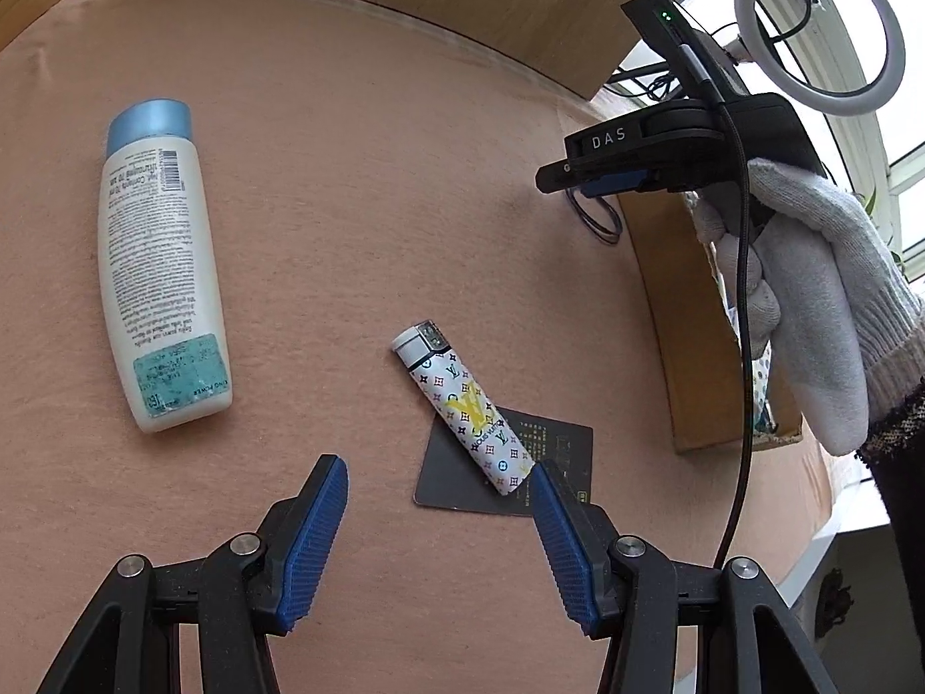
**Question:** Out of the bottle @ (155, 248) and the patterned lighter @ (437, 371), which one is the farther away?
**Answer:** the patterned lighter

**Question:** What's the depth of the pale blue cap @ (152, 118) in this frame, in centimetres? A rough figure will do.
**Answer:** 12 cm

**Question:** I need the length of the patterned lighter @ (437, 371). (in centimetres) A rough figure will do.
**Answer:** 8 cm

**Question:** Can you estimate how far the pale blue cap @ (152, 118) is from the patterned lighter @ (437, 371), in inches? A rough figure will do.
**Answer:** 7 in

